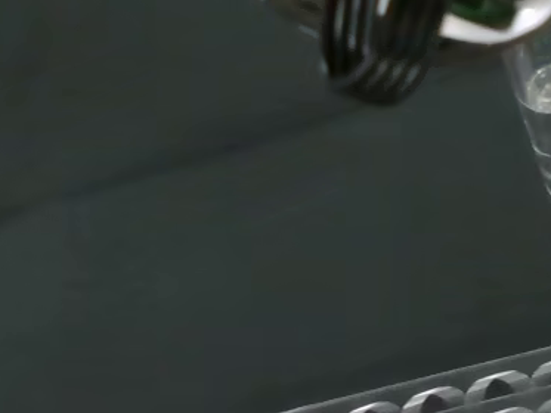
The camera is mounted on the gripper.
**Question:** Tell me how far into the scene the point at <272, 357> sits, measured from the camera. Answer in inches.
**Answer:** 17.1

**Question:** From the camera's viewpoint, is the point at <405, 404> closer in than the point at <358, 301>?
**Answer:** Yes

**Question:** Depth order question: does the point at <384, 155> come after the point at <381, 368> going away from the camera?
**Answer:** Yes

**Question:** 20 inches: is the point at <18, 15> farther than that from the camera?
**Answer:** Yes

